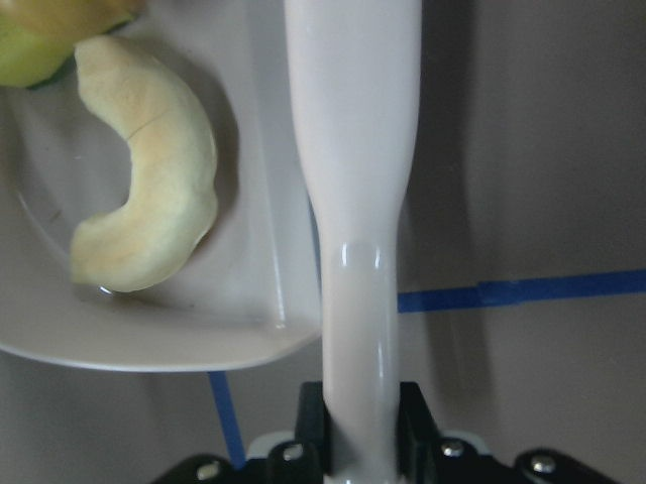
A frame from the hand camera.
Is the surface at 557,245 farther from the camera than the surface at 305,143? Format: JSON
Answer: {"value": true}
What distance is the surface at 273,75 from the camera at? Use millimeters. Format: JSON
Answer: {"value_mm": 201}
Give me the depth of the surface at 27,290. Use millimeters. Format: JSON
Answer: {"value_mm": 221}
